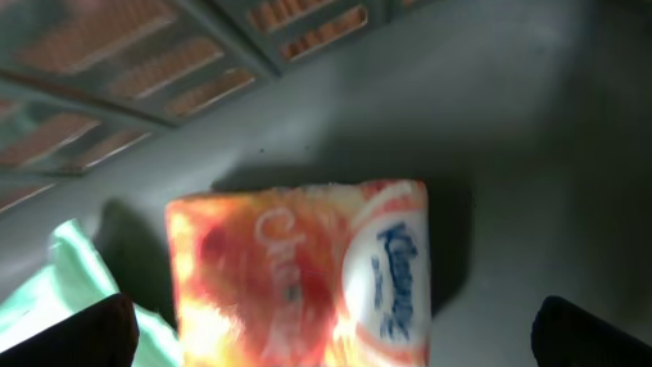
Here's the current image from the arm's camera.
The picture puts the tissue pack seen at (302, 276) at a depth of 11.2 cm.
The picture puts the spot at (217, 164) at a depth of 14.4 cm.
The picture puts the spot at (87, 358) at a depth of 8.4 cm.
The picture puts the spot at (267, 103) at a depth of 14.0 cm.
